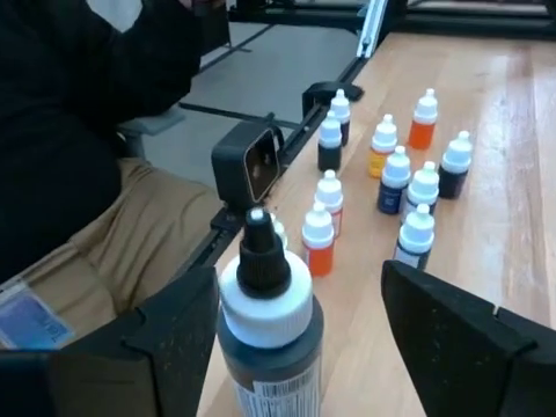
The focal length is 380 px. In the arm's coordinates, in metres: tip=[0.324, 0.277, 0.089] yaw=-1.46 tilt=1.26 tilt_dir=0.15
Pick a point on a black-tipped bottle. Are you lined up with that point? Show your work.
Black-tipped bottle: at (270, 319)
Going straight down, the gripper lands at: (301, 274)
Offset right in the picture ≈ -0.009 m
Offset up in the picture ≈ -0.013 m
Picture right, in the arm's axes = (cos(yaw), sin(yaw)) = (cos(-1.46), sin(-1.46)) = (0.111, -0.994)
Picture up, in the arm's axes = (-sin(yaw), cos(yaw)) = (0.994, 0.111)
Move = offset right × picture right + offset up × picture up = -0.009 × (0.111, -0.994) + (-0.013) × (0.994, 0.111) = (-0.014, 0.008) m
Goal = tip + move = (0.324, 0.277) + (-0.014, 0.008) = (0.310, 0.285) m
Length of the move = √((-0.014)² + 0.008²) = 0.016 m
Lined up (within 0.02 m)? 0.016 < 0.02, so yes
